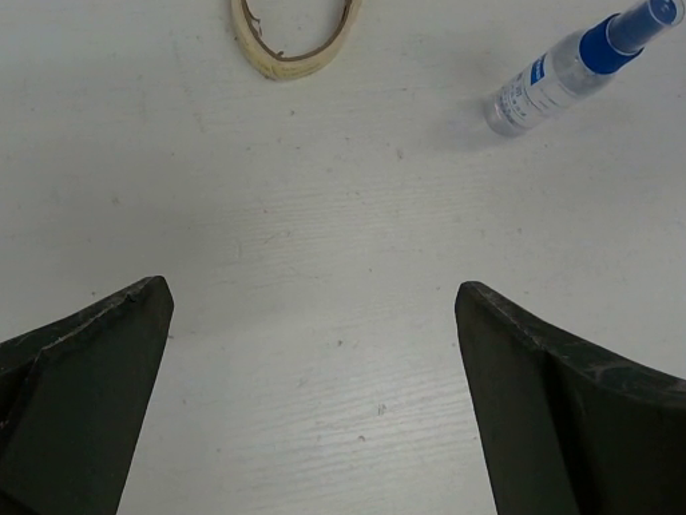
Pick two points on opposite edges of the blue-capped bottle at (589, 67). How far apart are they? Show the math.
Actual span ≈ 3.0 cm
Edge pixels: (566, 36), (604, 86)
Span in the image = √((604 − 566)² + (86 − 36)²) = 63 px
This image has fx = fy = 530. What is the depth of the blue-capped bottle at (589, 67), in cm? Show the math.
Depth = focal length × actual span ÷ span in the image = 530 × 3.0 ÷ 63 = 25.2 cm
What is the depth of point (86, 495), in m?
0.10
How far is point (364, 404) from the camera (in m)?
0.30
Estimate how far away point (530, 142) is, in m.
0.34
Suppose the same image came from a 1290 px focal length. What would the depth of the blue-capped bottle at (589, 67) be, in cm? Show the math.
Depth = focal length × actual span ÷ span in the image = 1290 × 3.0 ÷ 63 = 61.4 cm
